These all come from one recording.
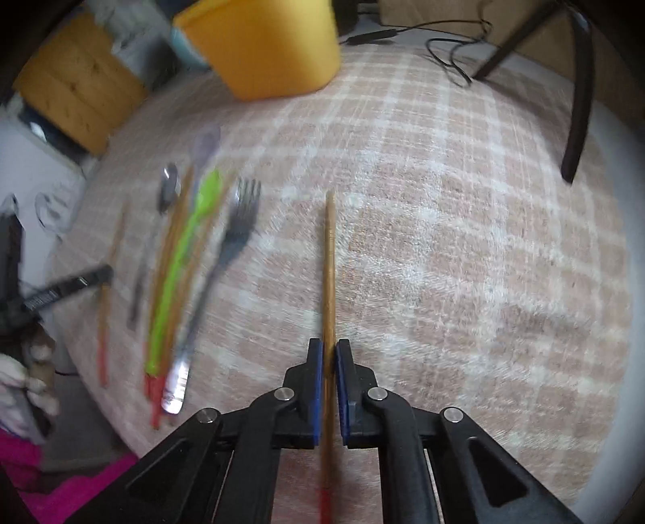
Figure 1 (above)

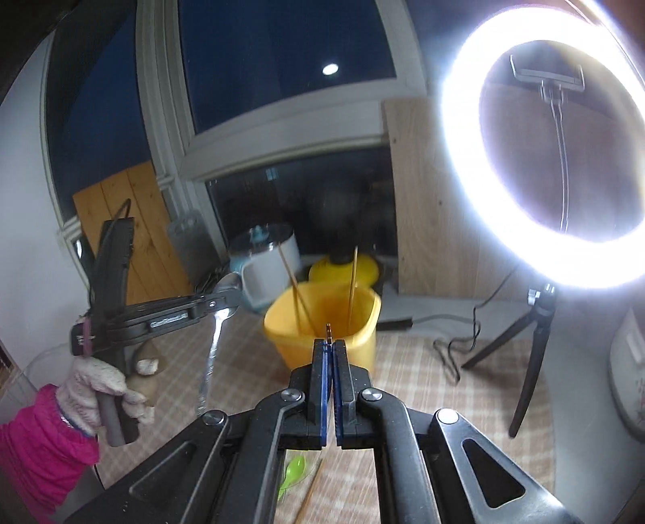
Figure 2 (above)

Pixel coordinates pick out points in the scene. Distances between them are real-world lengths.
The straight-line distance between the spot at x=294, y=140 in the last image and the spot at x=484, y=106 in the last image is 43.3 centimetres.
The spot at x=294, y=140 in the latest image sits 49.6 centimetres from the camera.
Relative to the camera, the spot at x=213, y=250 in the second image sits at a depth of 81.2 centimetres.
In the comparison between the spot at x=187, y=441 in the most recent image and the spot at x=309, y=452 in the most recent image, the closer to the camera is the spot at x=187, y=441 in the most recent image.
